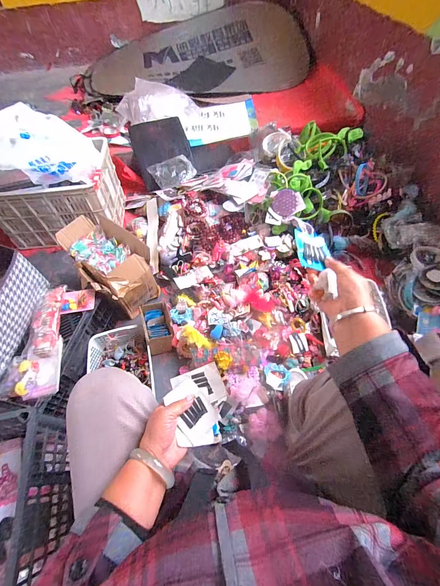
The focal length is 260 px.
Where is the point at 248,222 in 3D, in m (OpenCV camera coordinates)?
(0.117, -0.305, 1.158)

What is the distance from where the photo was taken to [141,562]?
225 mm

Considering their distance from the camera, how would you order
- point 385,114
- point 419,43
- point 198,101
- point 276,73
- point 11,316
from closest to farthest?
point 11,316
point 419,43
point 385,114
point 198,101
point 276,73

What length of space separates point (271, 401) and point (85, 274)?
729 mm

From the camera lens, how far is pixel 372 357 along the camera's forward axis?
343mm

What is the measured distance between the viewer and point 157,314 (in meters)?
0.931

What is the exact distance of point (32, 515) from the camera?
0.547m

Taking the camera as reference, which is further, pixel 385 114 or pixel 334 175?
pixel 385 114

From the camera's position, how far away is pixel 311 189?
1.084 m

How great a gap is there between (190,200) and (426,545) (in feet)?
3.953

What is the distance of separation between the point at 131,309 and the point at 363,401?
817 millimetres

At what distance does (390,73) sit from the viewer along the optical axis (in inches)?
51.06

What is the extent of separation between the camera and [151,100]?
1.399 m

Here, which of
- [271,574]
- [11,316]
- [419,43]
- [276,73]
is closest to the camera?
[271,574]

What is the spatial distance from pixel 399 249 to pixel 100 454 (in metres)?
1.202

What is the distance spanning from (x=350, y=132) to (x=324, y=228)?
1.305 ft

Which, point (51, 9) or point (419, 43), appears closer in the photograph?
point (419, 43)

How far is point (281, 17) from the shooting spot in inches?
76.06

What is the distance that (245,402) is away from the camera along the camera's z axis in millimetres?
780

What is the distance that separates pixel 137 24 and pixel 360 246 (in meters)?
2.182

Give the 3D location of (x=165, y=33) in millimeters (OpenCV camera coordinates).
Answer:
(-403, -1878, 1915)

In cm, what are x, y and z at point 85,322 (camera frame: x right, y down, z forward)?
(-42.8, 9.5, 81.4)

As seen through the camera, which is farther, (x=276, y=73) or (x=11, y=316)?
(x=276, y=73)
